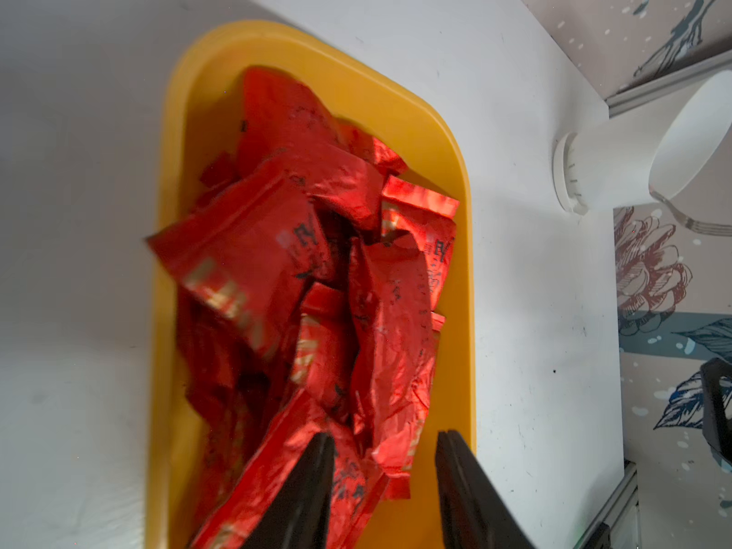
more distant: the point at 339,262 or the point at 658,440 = point at 658,440
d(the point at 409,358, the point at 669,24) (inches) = 29
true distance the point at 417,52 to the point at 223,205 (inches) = 10
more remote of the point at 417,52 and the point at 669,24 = point at 669,24
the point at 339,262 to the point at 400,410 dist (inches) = 3
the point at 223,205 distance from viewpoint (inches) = 4
